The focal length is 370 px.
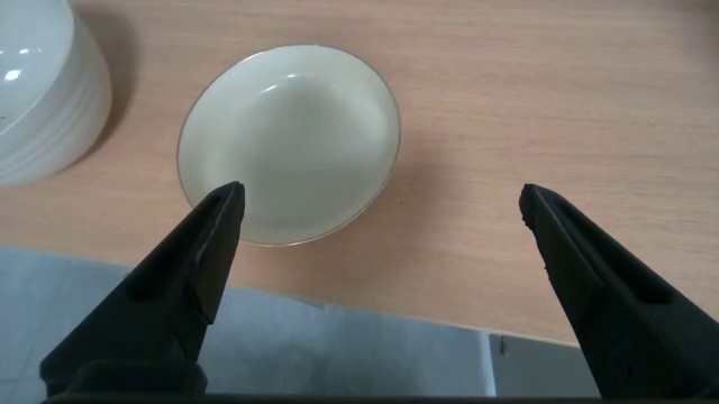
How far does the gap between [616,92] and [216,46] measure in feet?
0.998

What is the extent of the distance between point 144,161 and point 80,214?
2.14 inches

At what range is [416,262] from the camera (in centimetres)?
21.2

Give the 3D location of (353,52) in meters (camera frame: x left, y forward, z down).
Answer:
(0.003, 0.286, -0.116)

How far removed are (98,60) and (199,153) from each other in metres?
0.086

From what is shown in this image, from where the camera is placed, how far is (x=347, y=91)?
0.259 meters

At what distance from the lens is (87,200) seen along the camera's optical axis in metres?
0.253

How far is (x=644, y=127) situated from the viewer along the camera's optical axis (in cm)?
23.4

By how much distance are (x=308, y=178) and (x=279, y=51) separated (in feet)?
0.315

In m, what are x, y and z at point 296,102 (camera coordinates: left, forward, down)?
(0.045, 0.269, -0.072)

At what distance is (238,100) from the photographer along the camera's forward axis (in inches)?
10.20

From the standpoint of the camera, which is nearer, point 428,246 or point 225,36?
point 428,246

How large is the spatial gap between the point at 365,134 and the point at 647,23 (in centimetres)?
22.9

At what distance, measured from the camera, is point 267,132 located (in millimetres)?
260

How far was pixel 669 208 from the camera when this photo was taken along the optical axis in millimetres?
210

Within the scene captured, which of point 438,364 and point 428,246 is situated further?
point 438,364

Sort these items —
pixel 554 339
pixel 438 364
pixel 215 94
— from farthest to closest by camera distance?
pixel 438 364 > pixel 215 94 > pixel 554 339

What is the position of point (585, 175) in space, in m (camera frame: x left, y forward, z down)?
(-0.140, 0.224, -0.015)

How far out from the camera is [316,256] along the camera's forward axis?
0.723ft

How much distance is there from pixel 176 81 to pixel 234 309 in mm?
817

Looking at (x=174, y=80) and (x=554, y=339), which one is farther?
(x=174, y=80)

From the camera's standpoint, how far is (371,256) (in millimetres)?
217

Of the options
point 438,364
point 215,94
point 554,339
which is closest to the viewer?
point 554,339
